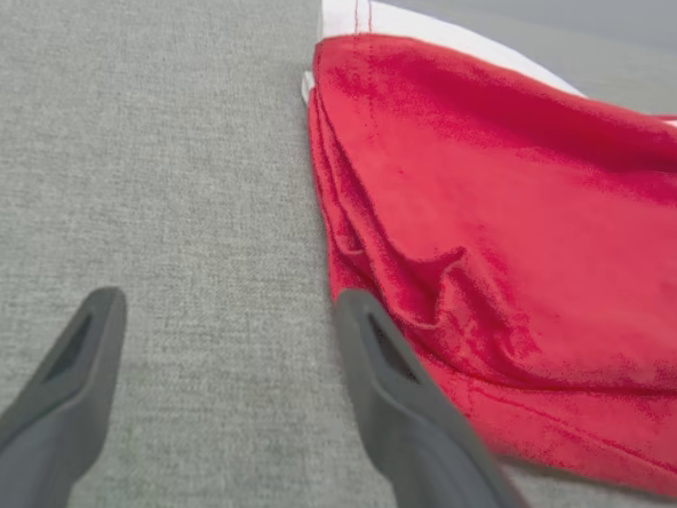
- range to the surface at <210, 40>: 22.8 cm
- the surface at <92, 441> distance to camera: 8.0 cm
- distance from camera to the surface at <344, 429>: 12.6 cm
- the surface at <624, 476> minus the surface at <397, 410> depth: 6.0 cm
- true distance the surface at <210, 40> to the surface at <92, 441>: 19.0 cm
